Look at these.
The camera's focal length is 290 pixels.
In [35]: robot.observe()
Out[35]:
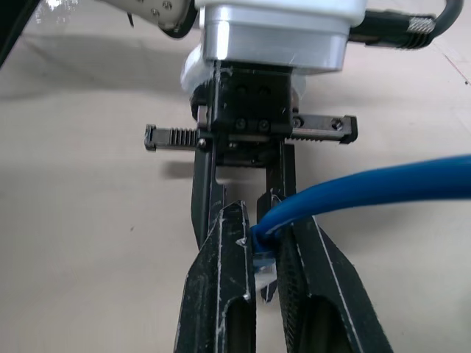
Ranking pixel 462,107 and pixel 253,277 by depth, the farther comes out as pixel 462,107.
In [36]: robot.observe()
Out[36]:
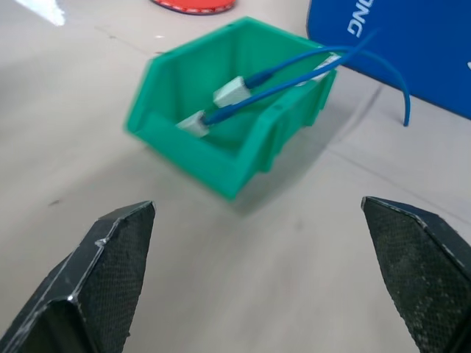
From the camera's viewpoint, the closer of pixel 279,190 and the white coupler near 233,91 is pixel 279,190.
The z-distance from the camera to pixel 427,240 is seven centimetres.
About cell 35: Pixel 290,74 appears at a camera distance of eleven centimetres.
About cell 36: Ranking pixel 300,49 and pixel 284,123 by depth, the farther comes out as pixel 300,49.
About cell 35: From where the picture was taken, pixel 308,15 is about eight centimetres away.
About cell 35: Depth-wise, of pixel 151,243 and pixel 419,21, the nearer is pixel 419,21.
